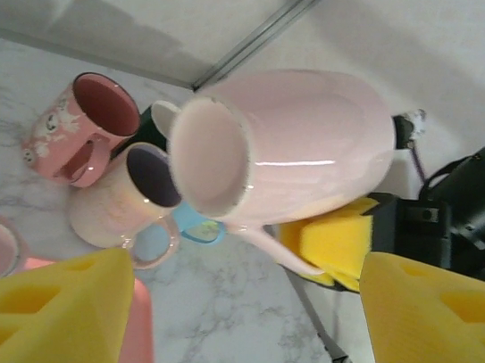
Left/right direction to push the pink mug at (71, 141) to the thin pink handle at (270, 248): right.
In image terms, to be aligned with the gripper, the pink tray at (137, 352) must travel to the right.
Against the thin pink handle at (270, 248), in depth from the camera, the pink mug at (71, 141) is farther.
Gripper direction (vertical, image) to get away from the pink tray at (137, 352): up.
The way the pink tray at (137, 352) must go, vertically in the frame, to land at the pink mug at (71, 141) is up.
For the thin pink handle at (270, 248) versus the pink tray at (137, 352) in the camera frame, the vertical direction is up.
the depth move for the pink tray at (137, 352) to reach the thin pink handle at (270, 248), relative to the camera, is closer
